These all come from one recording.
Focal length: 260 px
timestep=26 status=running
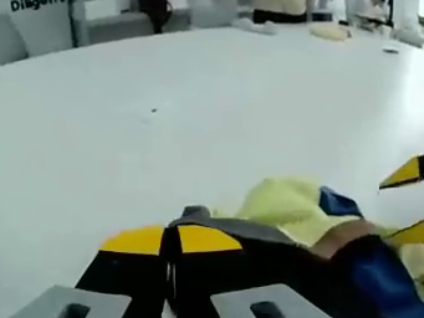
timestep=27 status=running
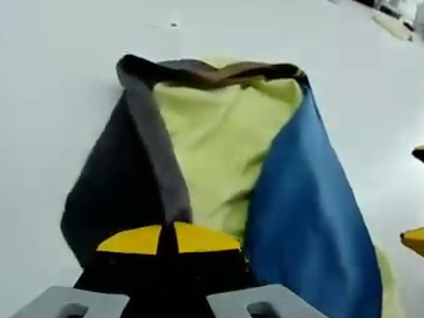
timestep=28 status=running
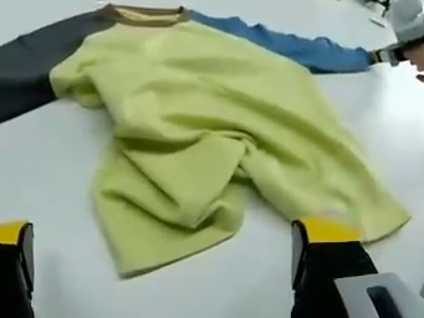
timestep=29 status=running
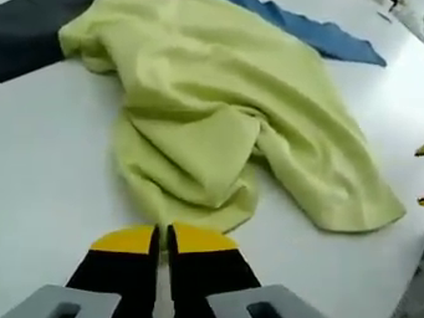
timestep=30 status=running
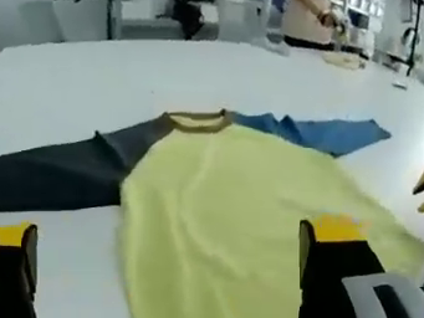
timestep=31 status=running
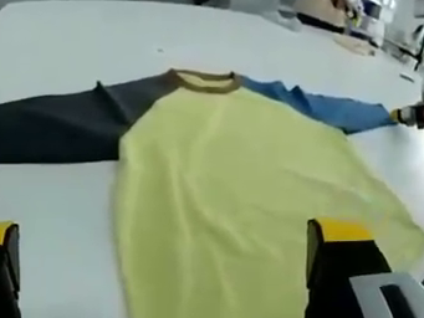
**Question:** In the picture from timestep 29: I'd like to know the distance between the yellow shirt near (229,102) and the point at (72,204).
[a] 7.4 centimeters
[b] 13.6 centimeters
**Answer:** [b]

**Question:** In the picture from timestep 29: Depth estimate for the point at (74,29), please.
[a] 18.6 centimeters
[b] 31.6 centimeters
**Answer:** [a]

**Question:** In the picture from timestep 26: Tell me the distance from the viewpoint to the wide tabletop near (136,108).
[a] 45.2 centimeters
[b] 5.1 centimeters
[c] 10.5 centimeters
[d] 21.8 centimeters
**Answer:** [a]

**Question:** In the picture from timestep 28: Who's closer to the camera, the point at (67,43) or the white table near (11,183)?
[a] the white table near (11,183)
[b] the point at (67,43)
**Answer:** [a]

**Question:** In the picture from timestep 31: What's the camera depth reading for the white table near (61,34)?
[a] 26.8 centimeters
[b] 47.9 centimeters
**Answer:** [b]

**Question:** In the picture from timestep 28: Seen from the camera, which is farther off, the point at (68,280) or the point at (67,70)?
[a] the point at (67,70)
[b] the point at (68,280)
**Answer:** [a]

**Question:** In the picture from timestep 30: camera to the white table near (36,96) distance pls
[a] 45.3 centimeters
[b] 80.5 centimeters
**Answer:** [a]

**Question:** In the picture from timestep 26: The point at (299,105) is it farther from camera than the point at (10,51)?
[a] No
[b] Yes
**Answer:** [a]

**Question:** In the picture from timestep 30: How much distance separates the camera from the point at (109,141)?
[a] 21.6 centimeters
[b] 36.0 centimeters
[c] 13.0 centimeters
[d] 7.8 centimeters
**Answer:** [b]

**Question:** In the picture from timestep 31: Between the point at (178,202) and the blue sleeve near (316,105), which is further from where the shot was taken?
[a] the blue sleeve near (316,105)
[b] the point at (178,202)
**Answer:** [a]

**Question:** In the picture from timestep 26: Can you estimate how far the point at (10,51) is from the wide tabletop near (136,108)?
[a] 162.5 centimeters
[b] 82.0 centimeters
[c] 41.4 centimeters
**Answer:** [a]

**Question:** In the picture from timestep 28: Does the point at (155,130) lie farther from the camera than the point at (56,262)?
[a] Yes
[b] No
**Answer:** [a]

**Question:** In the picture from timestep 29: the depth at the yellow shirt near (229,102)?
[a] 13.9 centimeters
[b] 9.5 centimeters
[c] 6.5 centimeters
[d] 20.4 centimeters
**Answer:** [d]

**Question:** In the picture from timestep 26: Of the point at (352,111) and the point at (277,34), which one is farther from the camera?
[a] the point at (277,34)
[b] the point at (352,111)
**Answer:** [a]

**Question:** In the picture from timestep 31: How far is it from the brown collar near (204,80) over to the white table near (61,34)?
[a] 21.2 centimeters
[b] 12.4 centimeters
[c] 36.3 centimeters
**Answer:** [c]

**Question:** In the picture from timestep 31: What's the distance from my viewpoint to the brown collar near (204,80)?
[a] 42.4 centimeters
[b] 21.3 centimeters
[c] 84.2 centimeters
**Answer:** [a]

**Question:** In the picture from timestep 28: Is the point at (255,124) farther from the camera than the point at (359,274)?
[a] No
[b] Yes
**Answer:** [b]

